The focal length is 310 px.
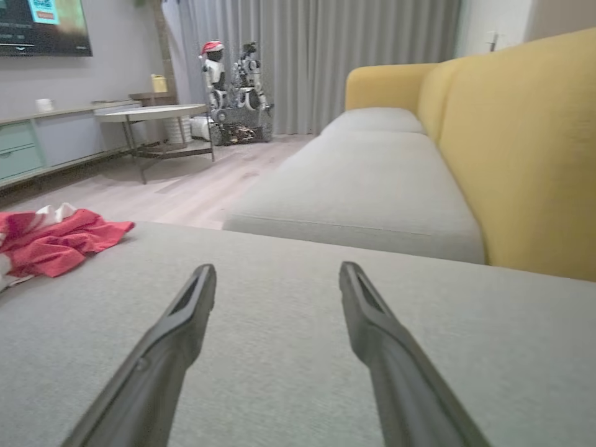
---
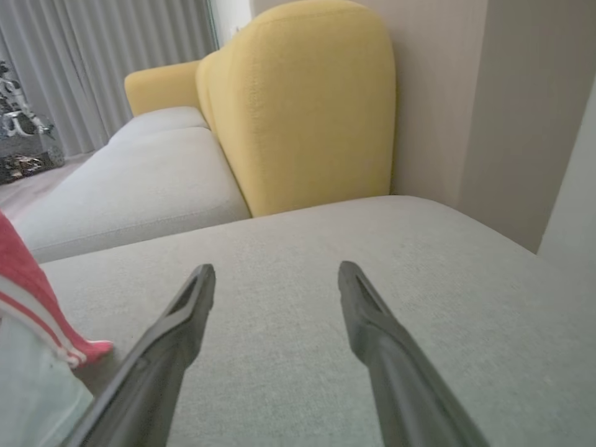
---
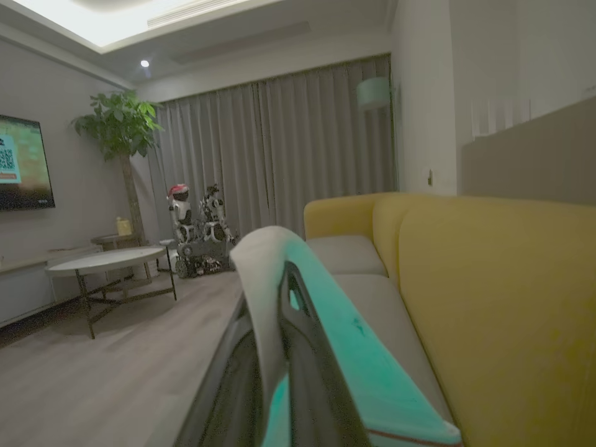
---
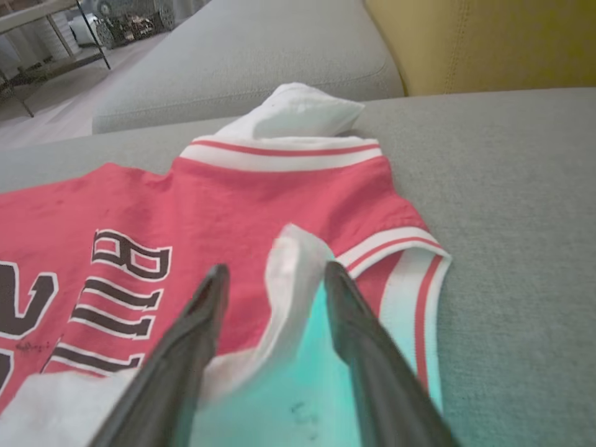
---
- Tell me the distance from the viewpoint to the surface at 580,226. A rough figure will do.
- 16 centimeters
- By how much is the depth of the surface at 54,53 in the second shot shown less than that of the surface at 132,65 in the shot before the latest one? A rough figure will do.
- 52 centimeters
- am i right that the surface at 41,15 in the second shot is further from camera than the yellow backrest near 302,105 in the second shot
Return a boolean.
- true
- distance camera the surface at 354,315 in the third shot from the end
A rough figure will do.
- 9 centimeters
